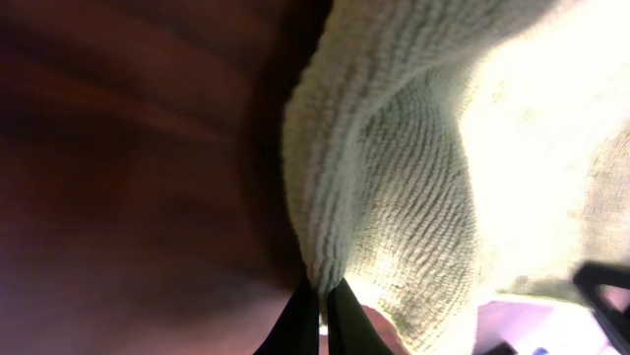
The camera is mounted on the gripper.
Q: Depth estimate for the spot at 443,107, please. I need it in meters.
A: 0.087 m
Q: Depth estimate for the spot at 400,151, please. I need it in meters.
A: 0.083 m
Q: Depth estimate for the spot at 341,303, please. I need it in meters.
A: 0.073 m
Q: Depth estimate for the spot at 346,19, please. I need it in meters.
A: 0.058 m
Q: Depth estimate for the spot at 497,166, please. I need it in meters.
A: 0.127 m
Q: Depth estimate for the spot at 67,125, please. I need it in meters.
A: 0.044 m
